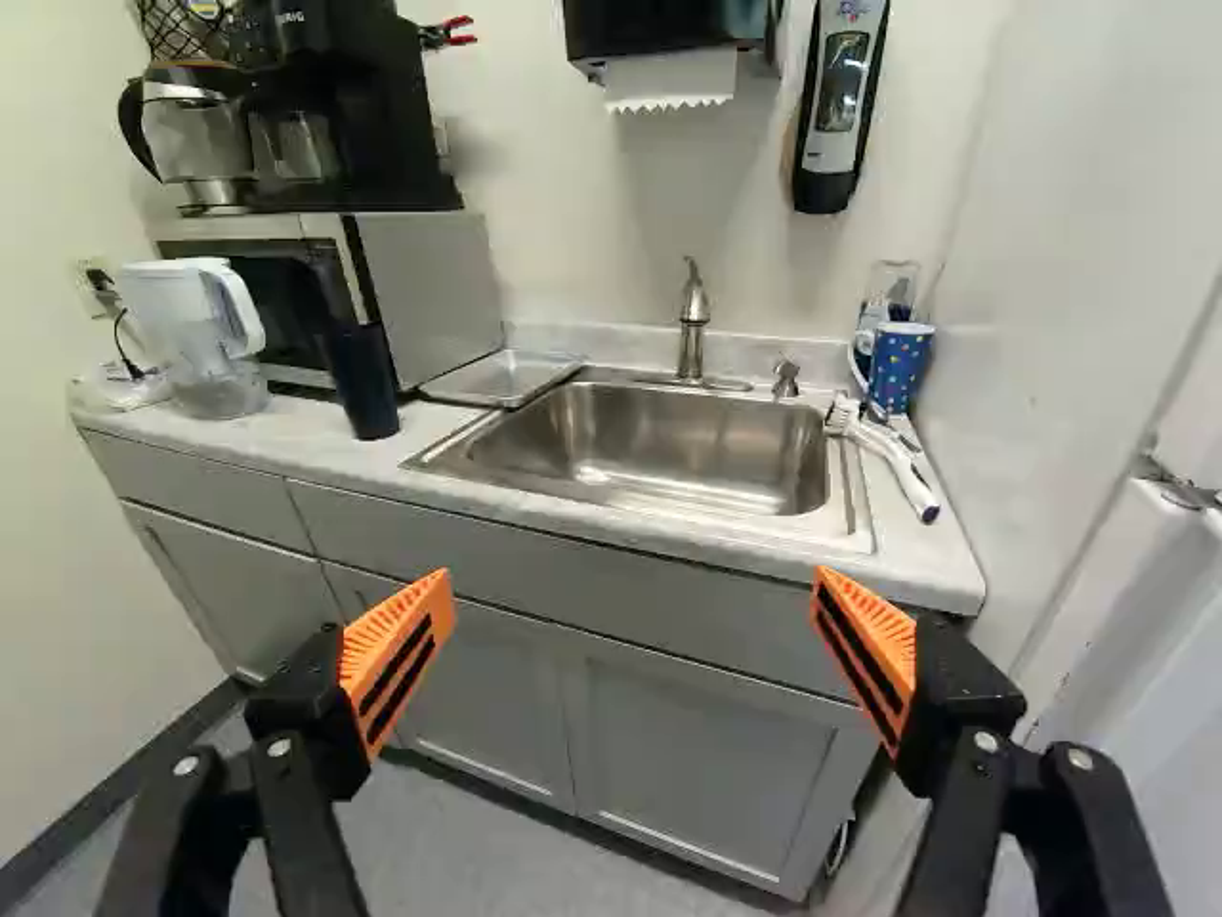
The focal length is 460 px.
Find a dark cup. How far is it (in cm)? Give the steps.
Pixel: (358, 354)
Edge pixels: (350, 327), (378, 438)
Size in pixels = sqrt((378 - 350)^2 + (438 - 327)^2) = 114 px
Real size: about 16.8 cm
Distance from the camera = focal length * real size / size in pixels = 460 * 16.8 / 114 = 67.8 cm
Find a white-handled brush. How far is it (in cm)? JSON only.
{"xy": [842, 421], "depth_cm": 71.2}
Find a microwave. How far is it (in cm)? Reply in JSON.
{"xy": [413, 276], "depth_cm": 82.5}
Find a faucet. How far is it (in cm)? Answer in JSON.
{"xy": [694, 314], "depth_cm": 89.9}
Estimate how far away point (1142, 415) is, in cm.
26.2
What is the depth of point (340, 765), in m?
0.113
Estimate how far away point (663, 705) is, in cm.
65.0
